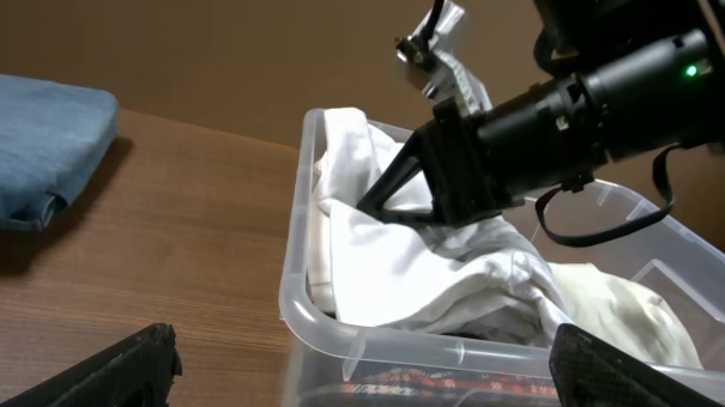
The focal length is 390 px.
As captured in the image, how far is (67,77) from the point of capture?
0.533 metres

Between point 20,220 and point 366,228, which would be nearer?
point 366,228

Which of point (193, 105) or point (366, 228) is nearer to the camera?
point (366, 228)

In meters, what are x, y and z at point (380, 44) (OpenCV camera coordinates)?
(0.025, -0.219, 0.538)

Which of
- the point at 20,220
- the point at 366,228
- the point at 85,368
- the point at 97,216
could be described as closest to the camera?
the point at 85,368

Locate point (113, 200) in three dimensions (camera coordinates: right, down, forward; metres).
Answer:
(-0.245, -0.003, 0.383)

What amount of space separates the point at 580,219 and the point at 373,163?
294 mm

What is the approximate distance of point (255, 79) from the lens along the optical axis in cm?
55.1

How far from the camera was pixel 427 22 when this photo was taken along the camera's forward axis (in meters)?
0.241

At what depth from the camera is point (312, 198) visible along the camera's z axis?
246 millimetres

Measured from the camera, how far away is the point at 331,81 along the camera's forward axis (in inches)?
22.08

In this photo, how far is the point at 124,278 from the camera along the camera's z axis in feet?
1.003

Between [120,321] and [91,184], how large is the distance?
189 millimetres

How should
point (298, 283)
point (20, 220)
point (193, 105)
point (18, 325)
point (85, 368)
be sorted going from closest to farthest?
point (85, 368) → point (298, 283) → point (18, 325) → point (20, 220) → point (193, 105)

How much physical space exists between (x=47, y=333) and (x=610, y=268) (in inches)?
20.34

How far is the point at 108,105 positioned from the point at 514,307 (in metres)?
0.462

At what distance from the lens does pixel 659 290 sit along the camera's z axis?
370 millimetres

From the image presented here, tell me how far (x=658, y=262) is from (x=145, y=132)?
0.618m

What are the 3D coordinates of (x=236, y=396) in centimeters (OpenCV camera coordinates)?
(-8.1, 12.5, 24.9)

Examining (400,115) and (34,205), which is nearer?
(34,205)

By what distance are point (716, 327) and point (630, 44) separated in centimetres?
28.4

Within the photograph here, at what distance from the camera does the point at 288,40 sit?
0.526m

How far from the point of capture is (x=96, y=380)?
69 mm
